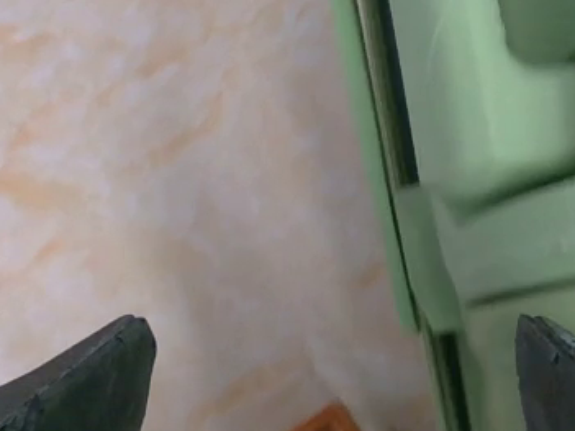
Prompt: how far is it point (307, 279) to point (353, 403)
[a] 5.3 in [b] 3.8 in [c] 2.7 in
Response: c

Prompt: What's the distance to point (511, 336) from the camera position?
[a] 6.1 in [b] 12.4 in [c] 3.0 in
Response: a

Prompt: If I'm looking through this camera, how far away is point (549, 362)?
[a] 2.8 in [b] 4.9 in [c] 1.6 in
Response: b

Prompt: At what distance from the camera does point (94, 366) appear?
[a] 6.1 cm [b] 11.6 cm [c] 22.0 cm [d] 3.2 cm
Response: b

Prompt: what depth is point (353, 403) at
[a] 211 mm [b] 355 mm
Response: b

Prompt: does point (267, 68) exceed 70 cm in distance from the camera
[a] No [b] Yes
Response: a

